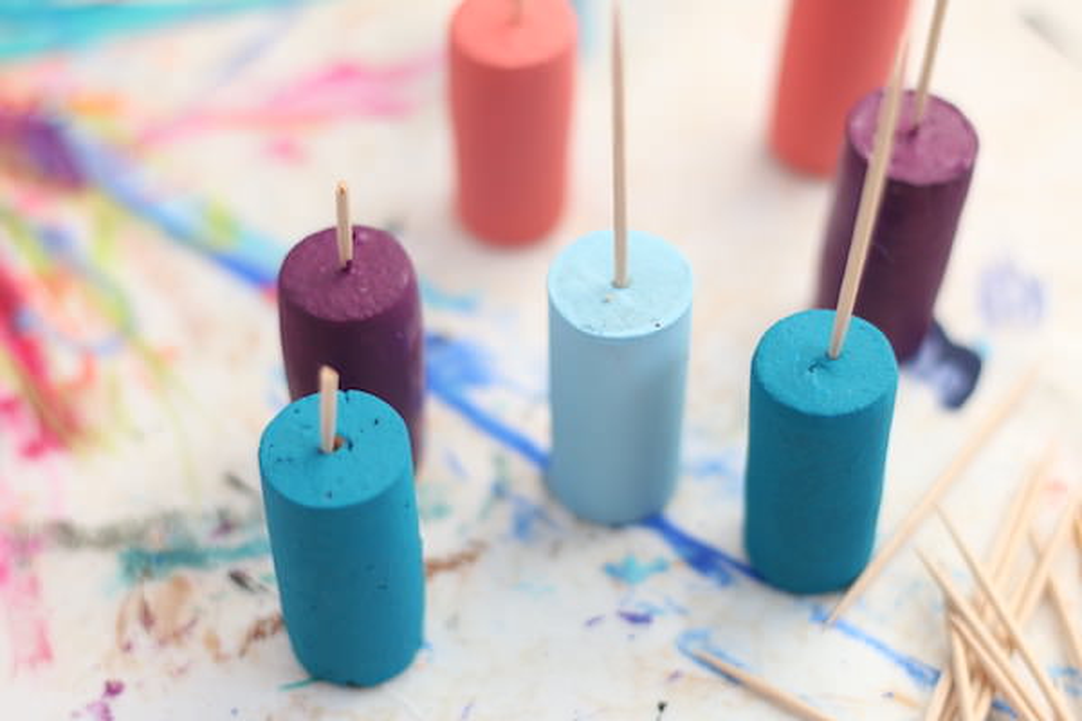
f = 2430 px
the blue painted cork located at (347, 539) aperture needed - 2cm
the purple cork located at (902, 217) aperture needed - 2cm
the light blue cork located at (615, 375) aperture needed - 2cm
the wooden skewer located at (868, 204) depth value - 36cm
